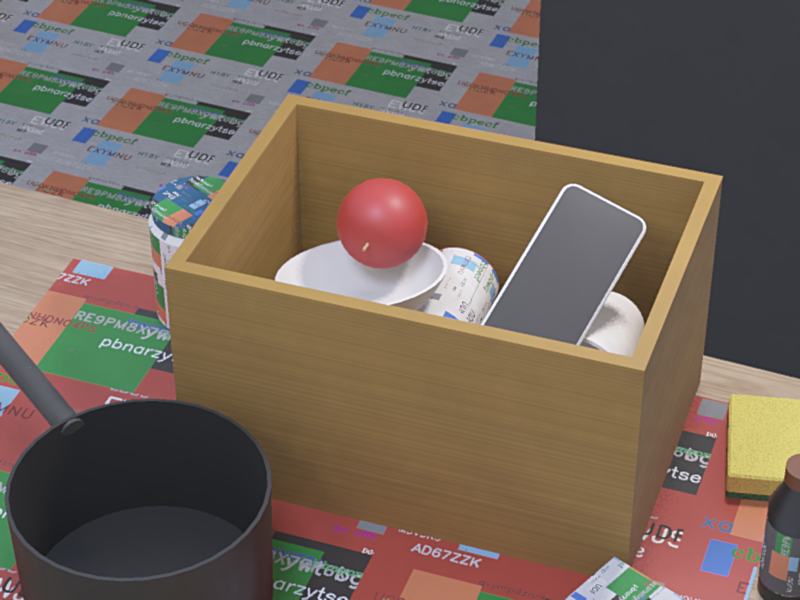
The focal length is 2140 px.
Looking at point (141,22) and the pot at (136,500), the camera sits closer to the pot at (136,500).
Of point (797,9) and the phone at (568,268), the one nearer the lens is the phone at (568,268).
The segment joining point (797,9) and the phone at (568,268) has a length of 119cm.
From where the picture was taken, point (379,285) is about 181cm away.
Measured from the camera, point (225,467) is 170cm away.
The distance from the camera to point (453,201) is 183cm.
